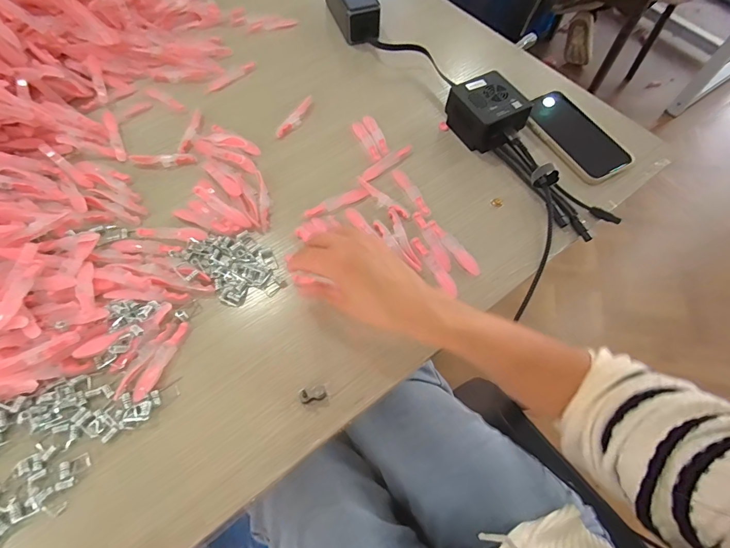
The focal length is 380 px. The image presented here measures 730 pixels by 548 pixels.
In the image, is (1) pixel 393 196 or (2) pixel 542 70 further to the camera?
(2) pixel 542 70

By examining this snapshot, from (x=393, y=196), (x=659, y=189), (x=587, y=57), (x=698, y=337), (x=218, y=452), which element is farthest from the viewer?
(x=587, y=57)

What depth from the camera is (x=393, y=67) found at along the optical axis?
0.557 meters

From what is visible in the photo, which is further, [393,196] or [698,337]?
[698,337]

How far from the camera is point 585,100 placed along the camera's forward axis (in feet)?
1.684

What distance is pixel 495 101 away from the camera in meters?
0.448

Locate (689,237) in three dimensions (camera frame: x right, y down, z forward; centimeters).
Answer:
(119.3, -13.6, 139.1)

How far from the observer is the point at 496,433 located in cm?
45.7

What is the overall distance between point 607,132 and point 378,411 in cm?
44.3

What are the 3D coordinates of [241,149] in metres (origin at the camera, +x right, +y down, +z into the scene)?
(-0.152, -0.152, 0.462)

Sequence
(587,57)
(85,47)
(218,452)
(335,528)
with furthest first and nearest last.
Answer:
1. (587,57)
2. (85,47)
3. (335,528)
4. (218,452)

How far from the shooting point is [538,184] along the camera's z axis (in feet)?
1.421

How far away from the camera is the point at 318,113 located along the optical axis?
0.504 meters

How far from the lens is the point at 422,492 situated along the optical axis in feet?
1.372

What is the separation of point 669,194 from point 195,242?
167.3 centimetres

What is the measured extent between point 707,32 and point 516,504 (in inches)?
87.99

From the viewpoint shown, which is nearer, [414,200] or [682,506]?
[682,506]

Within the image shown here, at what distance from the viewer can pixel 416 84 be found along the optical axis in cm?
53.7

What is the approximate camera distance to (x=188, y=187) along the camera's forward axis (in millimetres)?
447

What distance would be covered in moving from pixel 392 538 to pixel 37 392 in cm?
37.4

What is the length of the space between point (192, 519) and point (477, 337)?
26.7 cm

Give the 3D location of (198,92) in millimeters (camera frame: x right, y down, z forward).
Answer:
(-230, -251, 522)

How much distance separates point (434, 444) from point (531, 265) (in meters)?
0.218
